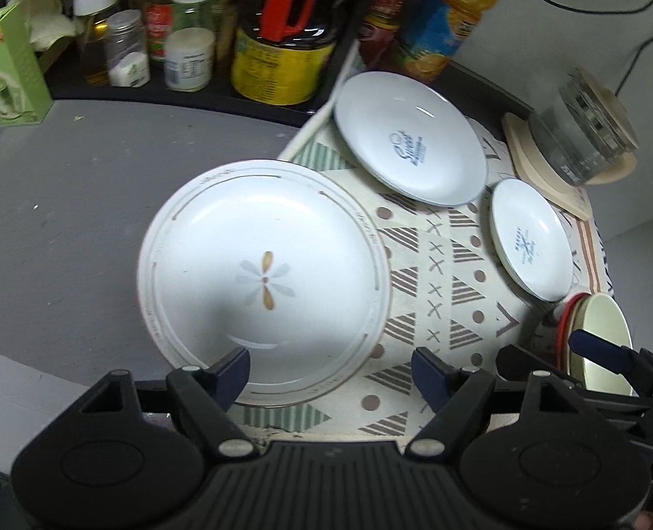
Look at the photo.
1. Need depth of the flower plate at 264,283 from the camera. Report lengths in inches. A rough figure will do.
10 inches.
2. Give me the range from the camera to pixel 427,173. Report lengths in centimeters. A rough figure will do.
The camera is 36 centimeters from pixel 427,173.
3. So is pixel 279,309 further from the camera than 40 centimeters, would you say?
no
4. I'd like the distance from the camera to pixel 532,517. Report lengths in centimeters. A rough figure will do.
3 centimeters from the camera.
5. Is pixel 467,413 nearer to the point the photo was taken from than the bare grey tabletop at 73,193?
yes
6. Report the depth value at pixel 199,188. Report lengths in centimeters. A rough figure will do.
Looks like 25 centimeters.
